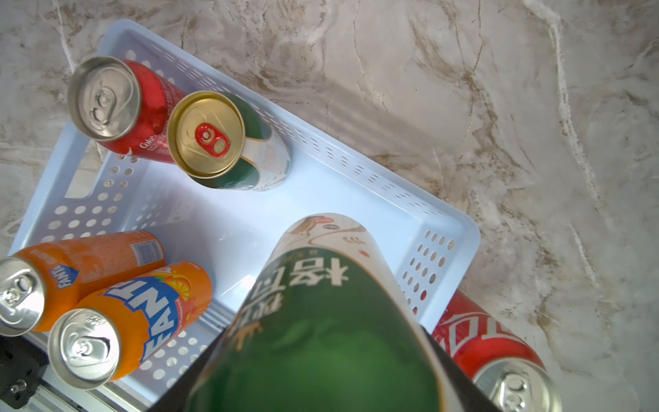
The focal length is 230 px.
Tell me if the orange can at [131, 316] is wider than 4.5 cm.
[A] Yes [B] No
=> A
